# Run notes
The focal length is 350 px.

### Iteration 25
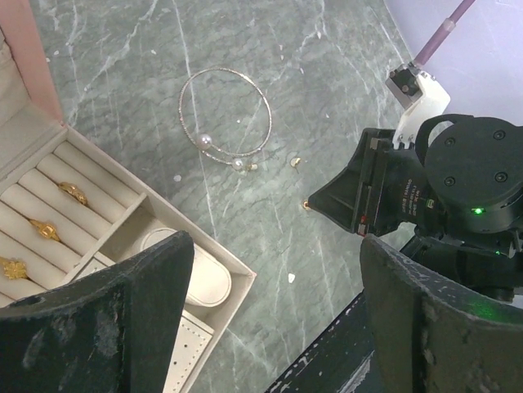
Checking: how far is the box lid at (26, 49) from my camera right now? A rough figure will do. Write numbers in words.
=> Eighteen centimetres
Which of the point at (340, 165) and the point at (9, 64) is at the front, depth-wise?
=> The point at (9, 64)
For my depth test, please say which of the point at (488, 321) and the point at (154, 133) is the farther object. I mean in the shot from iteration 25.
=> The point at (154, 133)

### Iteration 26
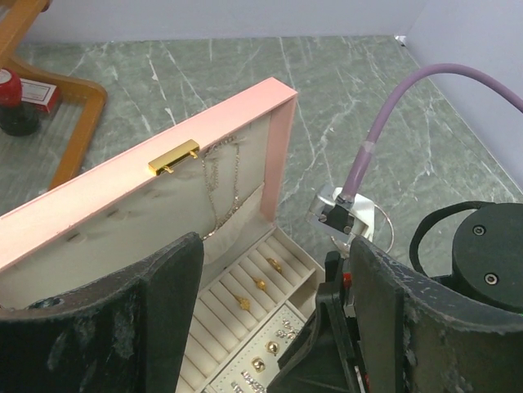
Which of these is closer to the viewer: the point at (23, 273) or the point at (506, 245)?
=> The point at (506, 245)

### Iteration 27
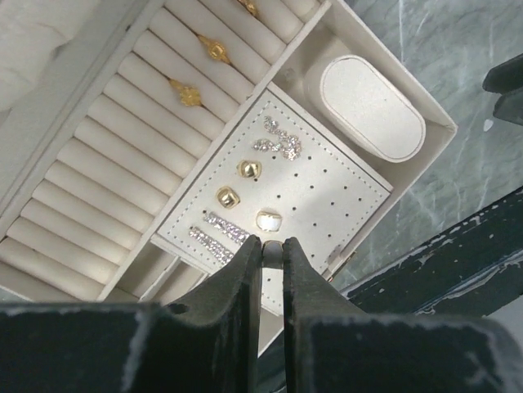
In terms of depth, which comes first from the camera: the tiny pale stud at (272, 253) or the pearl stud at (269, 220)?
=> The tiny pale stud
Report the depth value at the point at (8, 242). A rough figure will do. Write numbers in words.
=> Twenty centimetres
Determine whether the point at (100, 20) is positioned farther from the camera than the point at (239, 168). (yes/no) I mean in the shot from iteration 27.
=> No
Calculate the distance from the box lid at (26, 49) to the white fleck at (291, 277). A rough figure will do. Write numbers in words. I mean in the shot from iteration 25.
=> Thirty centimetres
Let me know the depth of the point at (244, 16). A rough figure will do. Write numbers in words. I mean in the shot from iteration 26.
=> Sixty-seven centimetres
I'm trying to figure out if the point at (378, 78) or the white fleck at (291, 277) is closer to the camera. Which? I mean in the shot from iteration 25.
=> The white fleck at (291, 277)
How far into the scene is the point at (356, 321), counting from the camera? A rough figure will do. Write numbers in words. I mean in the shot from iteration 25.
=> Forty-two centimetres
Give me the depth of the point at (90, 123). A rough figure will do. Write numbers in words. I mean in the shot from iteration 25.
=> Thirty-two centimetres
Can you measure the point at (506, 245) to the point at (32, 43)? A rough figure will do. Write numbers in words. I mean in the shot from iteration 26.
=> Sixty-seven centimetres
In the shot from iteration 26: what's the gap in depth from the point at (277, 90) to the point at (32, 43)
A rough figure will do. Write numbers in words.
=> Twenty-nine centimetres
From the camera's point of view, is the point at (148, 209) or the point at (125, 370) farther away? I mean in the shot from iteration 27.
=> The point at (148, 209)
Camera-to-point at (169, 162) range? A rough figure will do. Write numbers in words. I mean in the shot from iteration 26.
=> Twenty-one centimetres
